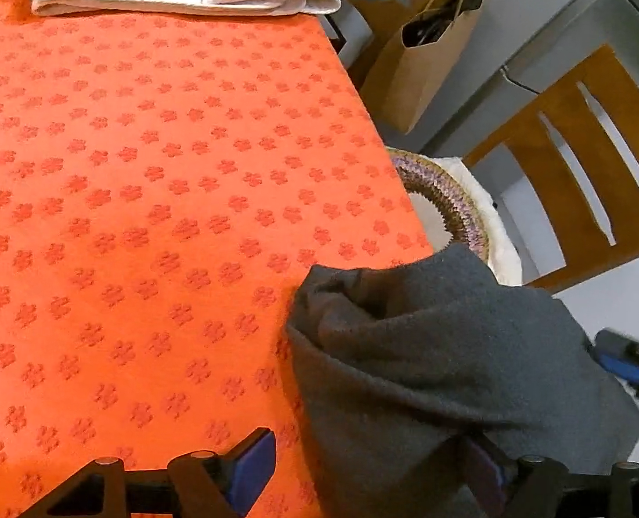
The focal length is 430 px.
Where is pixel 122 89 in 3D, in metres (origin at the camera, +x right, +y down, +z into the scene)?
(-0.135, -0.118, 0.257)

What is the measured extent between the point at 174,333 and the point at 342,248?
0.382ft

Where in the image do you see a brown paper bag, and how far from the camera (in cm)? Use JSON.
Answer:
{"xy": [423, 55], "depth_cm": 70.9}

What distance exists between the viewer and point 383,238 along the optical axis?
28.4cm

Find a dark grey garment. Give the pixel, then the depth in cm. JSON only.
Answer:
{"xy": [434, 368], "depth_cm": 13.2}

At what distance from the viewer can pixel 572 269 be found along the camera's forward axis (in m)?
0.755

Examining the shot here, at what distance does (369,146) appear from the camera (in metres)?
0.325

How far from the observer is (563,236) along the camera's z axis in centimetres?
77.9

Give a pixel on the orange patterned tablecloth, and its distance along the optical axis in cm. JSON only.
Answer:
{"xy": [115, 189], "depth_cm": 22.2}

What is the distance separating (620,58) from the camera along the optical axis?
2.950ft

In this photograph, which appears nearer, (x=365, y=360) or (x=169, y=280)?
(x=365, y=360)

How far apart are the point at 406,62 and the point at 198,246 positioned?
0.650m

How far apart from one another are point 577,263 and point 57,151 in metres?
0.849

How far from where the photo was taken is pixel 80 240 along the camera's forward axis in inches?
7.84

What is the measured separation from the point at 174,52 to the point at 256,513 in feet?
1.022

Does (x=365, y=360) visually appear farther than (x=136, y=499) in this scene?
Yes

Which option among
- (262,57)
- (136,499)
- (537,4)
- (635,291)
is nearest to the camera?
(136,499)

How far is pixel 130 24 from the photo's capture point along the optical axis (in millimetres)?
289

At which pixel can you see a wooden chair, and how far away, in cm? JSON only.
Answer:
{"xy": [591, 172], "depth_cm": 73.2}

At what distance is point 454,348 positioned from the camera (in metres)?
0.133

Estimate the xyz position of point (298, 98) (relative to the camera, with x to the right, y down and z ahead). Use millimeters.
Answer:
(-19, -125, 320)
